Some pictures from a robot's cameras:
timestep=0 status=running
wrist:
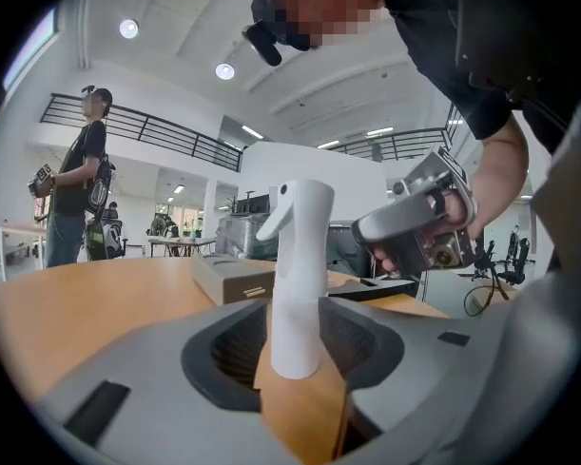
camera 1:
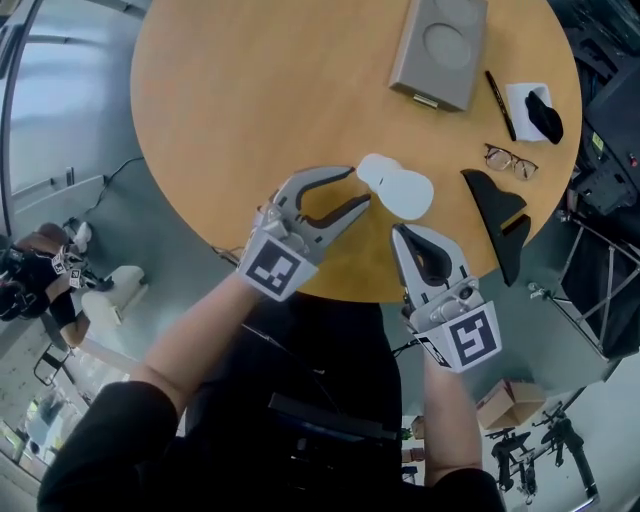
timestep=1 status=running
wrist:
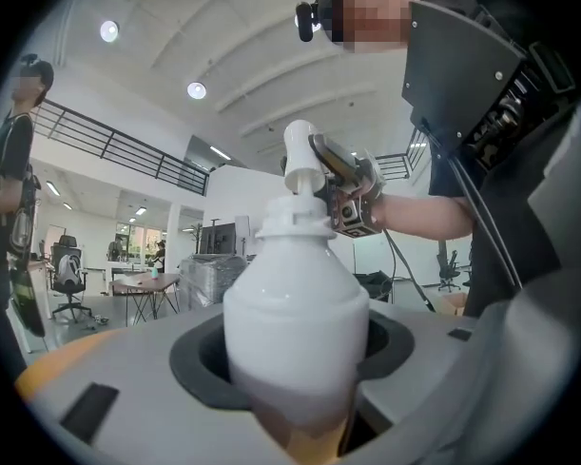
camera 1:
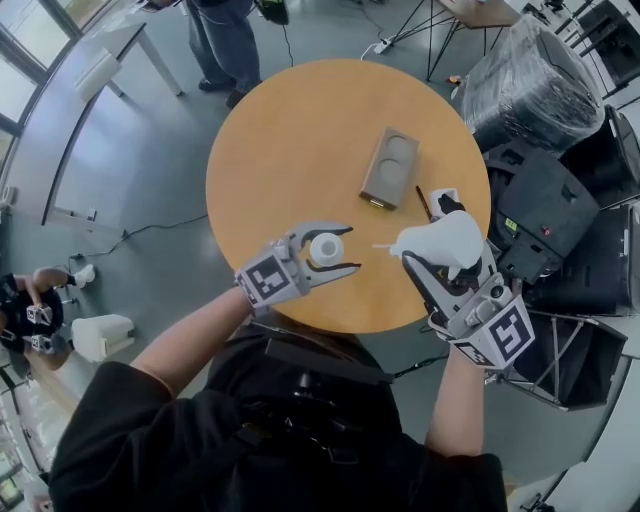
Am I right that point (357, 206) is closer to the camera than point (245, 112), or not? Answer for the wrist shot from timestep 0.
Yes
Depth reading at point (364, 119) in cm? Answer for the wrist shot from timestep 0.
634
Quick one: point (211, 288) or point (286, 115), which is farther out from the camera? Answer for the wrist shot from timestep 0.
point (286, 115)
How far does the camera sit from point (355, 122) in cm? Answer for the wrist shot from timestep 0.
673
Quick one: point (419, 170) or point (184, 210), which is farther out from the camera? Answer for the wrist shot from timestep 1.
point (184, 210)
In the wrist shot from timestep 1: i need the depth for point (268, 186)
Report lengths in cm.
398
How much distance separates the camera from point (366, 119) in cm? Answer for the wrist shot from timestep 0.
630
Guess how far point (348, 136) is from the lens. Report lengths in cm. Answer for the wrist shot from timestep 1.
698
